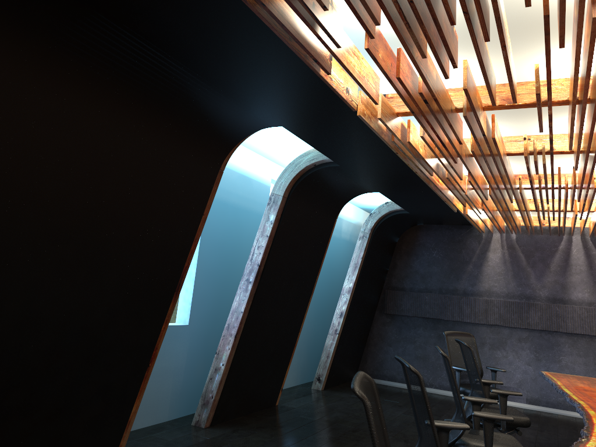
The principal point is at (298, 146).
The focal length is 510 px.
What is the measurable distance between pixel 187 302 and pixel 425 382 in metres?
5.37

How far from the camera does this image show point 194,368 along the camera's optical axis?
6.36 m

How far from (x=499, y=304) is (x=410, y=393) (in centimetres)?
655

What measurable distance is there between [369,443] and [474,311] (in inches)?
172

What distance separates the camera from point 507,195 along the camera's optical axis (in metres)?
6.83

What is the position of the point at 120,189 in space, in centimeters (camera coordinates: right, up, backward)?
(-137, -33, -395)

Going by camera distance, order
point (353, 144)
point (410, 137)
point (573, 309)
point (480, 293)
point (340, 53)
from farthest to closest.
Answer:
point (480, 293) → point (573, 309) → point (353, 144) → point (410, 137) → point (340, 53)

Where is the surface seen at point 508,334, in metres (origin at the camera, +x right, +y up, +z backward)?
(3.73, -3.32, -9.03)

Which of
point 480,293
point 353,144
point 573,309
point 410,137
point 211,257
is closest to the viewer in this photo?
point 410,137

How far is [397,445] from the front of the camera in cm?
575

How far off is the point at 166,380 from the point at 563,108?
207 inches

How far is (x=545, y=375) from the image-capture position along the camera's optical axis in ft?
21.4

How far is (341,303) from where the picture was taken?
8822 millimetres

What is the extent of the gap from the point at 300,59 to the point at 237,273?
4.69m

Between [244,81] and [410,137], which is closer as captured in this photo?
[244,81]

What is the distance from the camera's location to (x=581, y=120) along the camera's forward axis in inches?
142

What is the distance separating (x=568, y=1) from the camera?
132 inches

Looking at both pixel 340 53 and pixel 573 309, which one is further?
pixel 573 309

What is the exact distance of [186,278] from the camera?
6.49 metres

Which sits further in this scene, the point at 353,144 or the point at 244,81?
the point at 353,144

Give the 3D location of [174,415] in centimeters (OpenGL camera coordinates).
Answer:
(-145, -315, -600)

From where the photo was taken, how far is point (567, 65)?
4218 millimetres

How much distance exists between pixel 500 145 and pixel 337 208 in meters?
3.24
